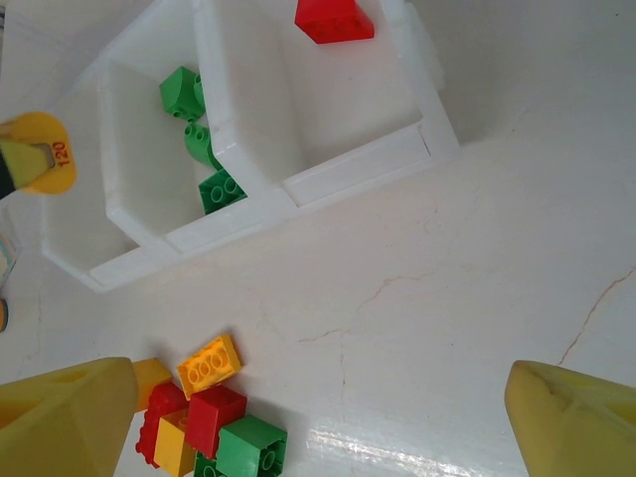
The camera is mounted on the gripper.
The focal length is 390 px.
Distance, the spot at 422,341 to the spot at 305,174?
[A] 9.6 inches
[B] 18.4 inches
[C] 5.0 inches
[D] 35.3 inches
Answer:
[C]
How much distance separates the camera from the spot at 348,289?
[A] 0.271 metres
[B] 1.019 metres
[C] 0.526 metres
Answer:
[A]
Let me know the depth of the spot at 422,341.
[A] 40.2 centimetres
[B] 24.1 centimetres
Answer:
[B]
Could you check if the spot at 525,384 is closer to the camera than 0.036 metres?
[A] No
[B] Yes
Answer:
[A]
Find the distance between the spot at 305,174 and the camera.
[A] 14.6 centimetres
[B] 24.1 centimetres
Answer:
[B]
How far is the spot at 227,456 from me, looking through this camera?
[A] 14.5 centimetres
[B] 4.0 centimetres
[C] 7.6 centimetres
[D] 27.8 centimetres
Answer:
[D]
